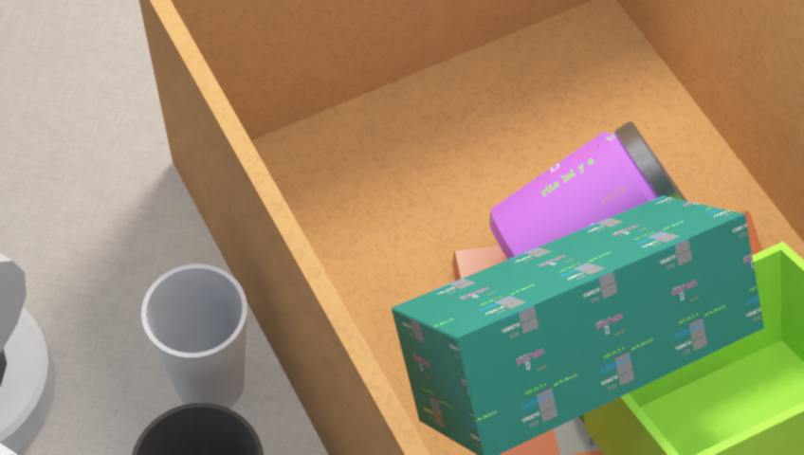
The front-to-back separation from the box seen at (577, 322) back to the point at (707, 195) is 0.320m.
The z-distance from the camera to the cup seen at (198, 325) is 0.951m.
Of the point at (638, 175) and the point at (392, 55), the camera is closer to the point at (638, 175).
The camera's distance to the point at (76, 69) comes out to 1.114m.
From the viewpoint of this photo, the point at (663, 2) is 1.092m away.
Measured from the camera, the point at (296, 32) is 0.998m away.
